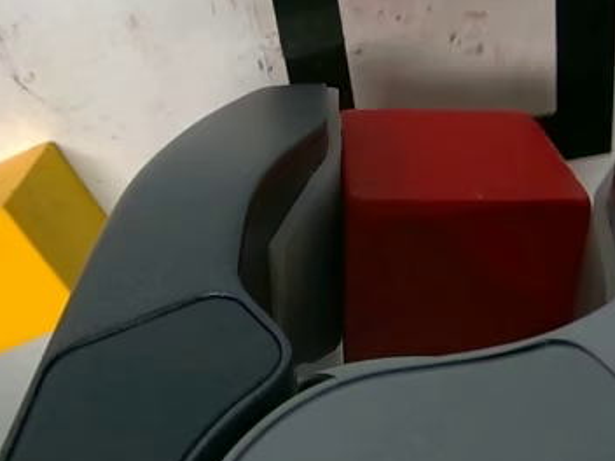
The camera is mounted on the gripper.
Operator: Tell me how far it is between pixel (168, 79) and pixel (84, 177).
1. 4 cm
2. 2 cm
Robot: 1. 4 cm
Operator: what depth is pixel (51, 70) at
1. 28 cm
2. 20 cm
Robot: 2. 20 cm
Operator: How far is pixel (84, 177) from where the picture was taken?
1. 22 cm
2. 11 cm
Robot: 1. 22 cm
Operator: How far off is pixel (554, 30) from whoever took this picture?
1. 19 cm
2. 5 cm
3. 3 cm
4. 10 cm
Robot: 1. 19 cm
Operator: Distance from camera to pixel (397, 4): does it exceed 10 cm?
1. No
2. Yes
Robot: 2. Yes
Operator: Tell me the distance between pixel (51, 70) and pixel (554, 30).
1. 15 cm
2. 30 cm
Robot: 1. 15 cm
